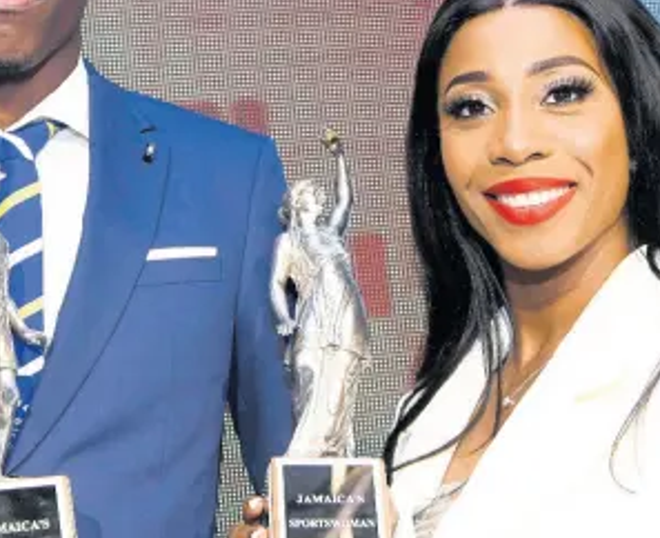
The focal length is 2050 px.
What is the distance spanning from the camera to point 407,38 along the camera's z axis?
356 cm

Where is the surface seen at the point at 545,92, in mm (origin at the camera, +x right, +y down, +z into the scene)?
(257, -210, 2454)

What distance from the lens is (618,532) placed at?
2.26 meters

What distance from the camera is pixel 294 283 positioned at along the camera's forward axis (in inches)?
96.1

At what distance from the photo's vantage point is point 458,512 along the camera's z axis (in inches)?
92.9

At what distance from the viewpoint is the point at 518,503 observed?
2323mm

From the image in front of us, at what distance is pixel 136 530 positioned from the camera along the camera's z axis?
240 centimetres

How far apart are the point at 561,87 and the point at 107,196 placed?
22.1 inches

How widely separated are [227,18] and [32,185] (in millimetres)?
1067

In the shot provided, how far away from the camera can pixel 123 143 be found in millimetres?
2564

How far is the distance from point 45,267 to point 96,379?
16 centimetres

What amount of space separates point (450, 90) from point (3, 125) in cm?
56

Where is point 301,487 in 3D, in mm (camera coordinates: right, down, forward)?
(-32, 243, 2276)

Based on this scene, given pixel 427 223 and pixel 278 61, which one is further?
pixel 278 61

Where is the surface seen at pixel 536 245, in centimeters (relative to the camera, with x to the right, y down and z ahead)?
(25, -3, 245)

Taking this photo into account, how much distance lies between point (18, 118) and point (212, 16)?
3.24 ft

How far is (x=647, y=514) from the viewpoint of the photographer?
2253 millimetres

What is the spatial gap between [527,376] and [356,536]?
1.31 ft

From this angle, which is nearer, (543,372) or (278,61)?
(543,372)

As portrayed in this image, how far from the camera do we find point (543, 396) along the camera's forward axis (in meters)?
2.40

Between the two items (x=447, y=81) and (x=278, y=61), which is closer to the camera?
(x=447, y=81)
